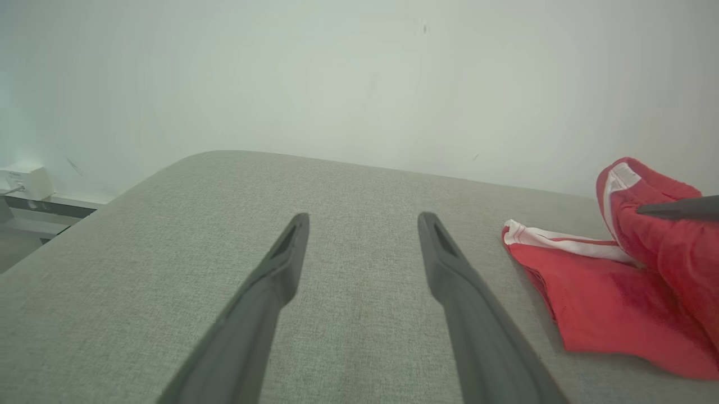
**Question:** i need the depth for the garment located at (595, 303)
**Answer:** Around 23.7 centimeters.

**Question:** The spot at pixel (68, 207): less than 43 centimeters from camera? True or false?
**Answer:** False.

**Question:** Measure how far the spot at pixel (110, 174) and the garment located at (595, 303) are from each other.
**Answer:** roughly 103.6 centimeters

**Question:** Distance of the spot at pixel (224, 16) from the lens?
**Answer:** Somewhere near 55.5 centimeters.

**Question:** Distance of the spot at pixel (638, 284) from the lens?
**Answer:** 25.6 centimeters from the camera.

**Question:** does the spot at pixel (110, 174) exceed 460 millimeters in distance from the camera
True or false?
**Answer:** True.

